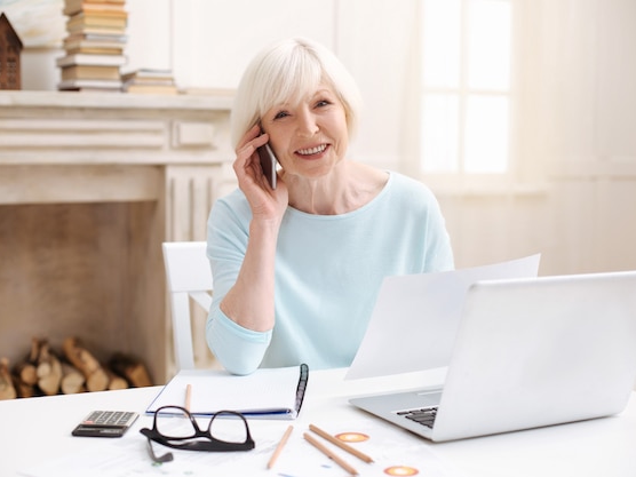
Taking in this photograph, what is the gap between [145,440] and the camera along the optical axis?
1151 millimetres

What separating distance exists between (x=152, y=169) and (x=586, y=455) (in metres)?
2.19

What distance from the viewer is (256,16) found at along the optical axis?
3.47 m

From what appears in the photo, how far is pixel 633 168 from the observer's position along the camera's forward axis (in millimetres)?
4021

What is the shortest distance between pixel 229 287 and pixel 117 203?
6.08 feet

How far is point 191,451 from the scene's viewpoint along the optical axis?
1.11m

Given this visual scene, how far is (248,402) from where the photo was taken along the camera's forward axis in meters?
1.31

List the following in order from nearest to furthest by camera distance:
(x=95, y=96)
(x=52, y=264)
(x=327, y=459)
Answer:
(x=327, y=459)
(x=95, y=96)
(x=52, y=264)

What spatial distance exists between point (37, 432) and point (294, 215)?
30.2 inches

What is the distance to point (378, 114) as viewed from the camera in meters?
3.66

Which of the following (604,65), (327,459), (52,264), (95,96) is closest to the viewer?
(327,459)

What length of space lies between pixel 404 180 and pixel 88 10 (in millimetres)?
1453

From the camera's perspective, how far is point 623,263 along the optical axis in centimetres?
412

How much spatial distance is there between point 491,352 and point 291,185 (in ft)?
2.67

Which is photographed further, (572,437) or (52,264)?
(52,264)

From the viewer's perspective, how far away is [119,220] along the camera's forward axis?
341 centimetres

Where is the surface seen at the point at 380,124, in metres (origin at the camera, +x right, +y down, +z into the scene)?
(0.26, -0.47, 3.67)

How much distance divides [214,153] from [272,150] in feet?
4.30

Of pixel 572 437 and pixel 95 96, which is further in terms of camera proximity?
pixel 95 96

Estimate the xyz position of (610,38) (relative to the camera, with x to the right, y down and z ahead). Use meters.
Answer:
(1.28, -0.87, 3.92)

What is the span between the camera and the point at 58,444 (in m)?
1.15

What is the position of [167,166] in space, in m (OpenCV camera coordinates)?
(-0.51, -0.24, 3.00)

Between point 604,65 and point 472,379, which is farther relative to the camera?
point 604,65
